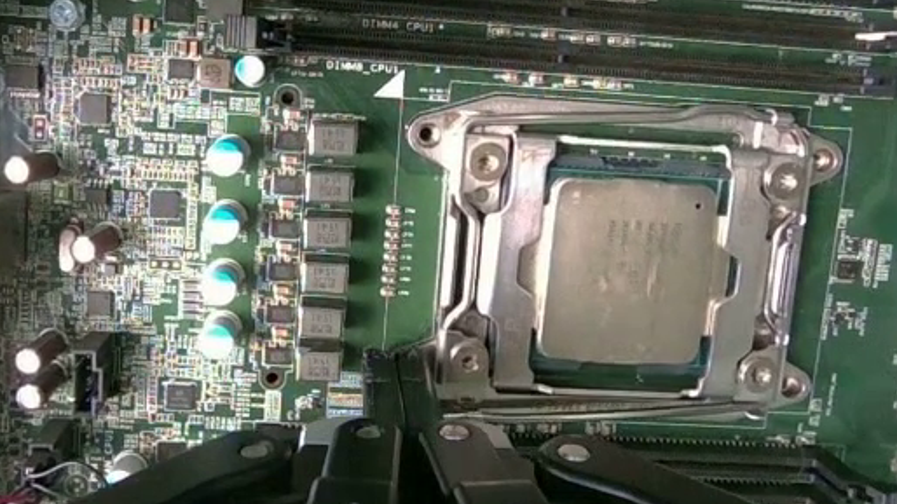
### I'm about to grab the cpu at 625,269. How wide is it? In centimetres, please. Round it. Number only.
4

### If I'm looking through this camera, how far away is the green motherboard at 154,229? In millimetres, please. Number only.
163

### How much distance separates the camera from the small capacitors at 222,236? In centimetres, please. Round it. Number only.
16

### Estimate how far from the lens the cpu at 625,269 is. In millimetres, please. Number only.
159

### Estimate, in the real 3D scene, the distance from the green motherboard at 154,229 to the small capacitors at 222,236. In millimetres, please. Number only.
19

